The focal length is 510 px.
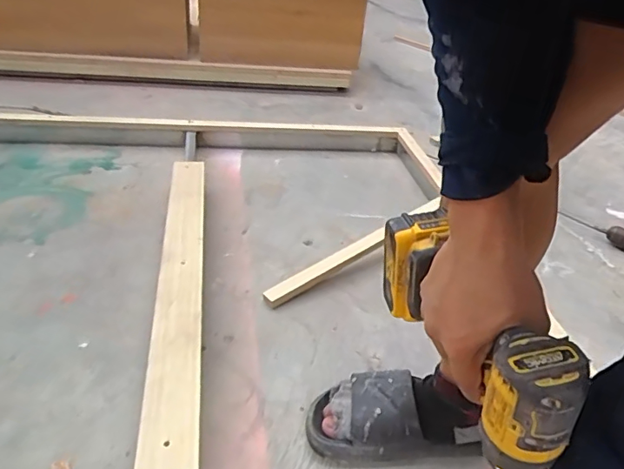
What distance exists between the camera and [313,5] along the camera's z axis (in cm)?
162.3

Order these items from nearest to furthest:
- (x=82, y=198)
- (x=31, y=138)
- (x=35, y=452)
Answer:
(x=35, y=452) → (x=82, y=198) → (x=31, y=138)

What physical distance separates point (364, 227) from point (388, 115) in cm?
72.5

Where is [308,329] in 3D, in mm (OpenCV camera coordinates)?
(-6, 161, 862)

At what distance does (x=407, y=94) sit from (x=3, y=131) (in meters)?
1.267

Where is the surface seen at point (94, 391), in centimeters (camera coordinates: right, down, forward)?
(-30.0, 21.6, 71.8)

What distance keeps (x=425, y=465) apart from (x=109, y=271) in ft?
2.057

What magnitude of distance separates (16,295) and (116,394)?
10.61 inches

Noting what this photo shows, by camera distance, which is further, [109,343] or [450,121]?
[109,343]

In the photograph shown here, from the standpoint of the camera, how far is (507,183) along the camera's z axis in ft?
1.199

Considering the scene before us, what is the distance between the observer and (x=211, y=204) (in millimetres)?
1099

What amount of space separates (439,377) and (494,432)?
11.86 inches

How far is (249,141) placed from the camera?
1424 mm

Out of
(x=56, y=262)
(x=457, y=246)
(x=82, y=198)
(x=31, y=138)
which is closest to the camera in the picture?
(x=457, y=246)

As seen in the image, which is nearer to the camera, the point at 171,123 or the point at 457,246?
the point at 457,246

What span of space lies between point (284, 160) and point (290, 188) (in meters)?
0.157

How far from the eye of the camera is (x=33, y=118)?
127.8 centimetres

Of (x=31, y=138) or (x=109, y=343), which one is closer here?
(x=109, y=343)

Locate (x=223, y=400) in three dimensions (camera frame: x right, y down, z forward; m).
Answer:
(-0.126, 0.239, 0.737)

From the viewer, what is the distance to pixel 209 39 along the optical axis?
1.661 m

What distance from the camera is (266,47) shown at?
5.317 ft

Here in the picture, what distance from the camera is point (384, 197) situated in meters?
1.213

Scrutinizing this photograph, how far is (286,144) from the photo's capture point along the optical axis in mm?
1448
